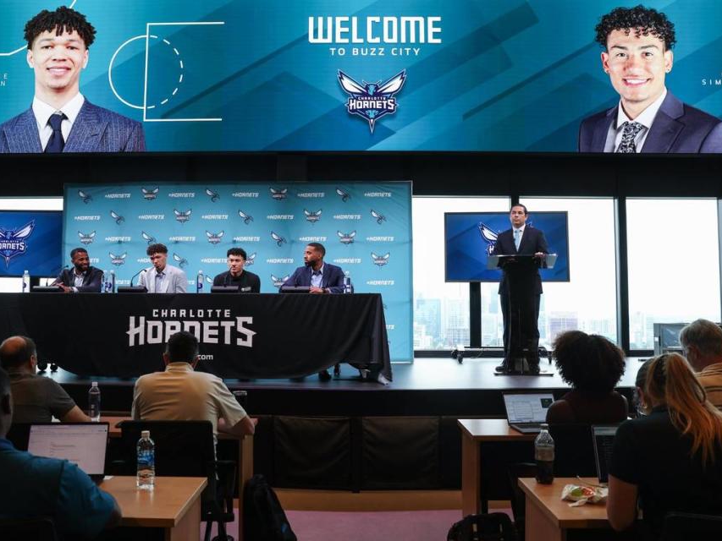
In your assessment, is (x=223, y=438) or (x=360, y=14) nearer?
(x=223, y=438)

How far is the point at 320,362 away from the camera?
4701 mm

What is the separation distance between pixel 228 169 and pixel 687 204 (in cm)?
616

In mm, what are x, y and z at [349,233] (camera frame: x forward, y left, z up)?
(7166, 146, 450)

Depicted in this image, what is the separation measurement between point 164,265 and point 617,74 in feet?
18.7

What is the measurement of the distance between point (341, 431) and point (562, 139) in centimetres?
464

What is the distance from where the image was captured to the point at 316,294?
4.74m

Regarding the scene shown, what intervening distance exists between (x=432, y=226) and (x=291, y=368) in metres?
3.74

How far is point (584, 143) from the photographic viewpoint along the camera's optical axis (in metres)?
7.01

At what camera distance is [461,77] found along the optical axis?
7019 millimetres

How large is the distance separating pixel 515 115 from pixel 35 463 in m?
6.58

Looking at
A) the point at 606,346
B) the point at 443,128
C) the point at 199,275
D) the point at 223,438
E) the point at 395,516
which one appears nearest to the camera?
the point at 606,346

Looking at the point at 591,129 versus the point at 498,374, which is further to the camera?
the point at 591,129

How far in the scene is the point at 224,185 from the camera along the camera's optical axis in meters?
7.25

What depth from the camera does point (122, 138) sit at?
23.2 feet

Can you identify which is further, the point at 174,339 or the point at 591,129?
the point at 591,129

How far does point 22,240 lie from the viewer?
7245 mm

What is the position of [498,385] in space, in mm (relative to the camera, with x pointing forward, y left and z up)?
(4712, -1102, -924)

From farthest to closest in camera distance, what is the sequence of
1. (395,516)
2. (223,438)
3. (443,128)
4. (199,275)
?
(443,128) > (199,275) > (395,516) > (223,438)

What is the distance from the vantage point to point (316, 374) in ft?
17.0

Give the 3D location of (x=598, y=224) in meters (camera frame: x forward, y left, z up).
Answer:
(7.91, -3.18, 0.62)

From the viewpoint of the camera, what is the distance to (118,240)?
722cm

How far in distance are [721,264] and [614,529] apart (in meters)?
7.42
